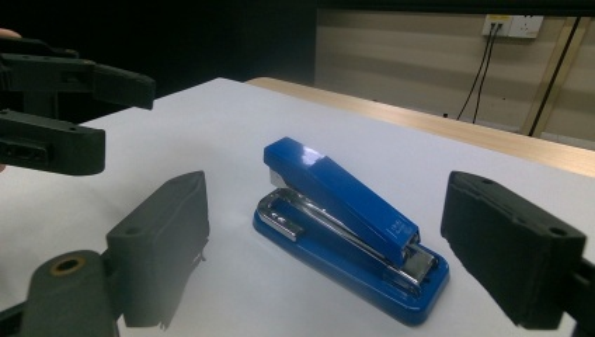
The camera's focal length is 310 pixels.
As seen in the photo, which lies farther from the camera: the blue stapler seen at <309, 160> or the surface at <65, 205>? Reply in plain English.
Between the blue stapler seen at <309, 160> and the surface at <65, 205>, the greater distance from the camera belongs to the surface at <65, 205>.
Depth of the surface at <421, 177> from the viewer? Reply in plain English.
The camera sees the surface at <421, 177> at a depth of 27.0 centimetres.
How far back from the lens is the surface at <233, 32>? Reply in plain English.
Along the camera's viewing axis, the surface at <233, 32> is 95.8 centimetres out.
